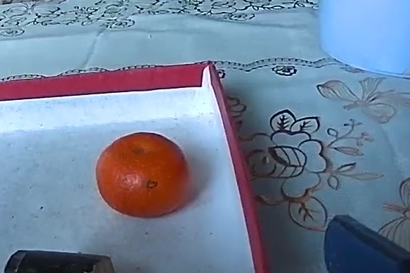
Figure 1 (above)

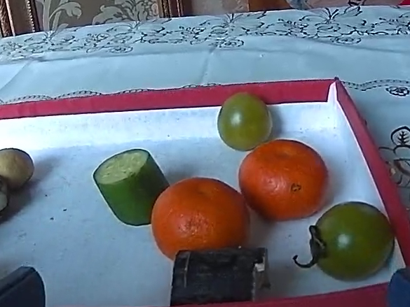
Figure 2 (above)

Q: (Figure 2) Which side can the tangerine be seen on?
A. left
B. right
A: B
